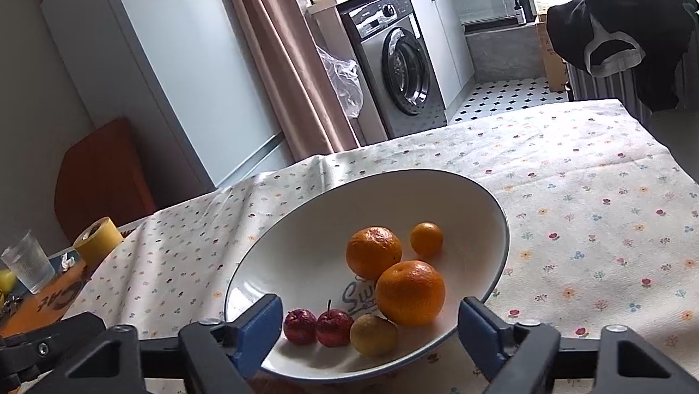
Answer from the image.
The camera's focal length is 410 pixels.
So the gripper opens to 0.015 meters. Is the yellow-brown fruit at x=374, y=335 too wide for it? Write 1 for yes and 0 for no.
1
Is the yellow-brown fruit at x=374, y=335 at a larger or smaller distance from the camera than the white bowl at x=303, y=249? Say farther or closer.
closer
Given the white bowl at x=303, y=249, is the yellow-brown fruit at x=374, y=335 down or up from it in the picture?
down
